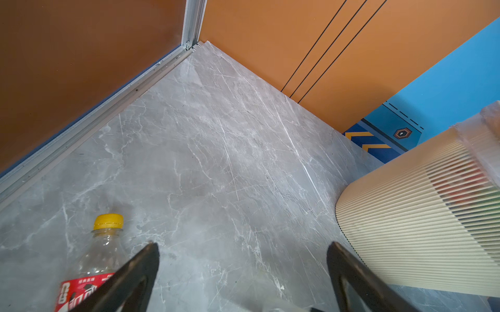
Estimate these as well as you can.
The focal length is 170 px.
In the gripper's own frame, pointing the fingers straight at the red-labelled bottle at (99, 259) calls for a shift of 160 mm left and 100 mm down.
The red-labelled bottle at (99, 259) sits 200 mm from the gripper's fingertips.
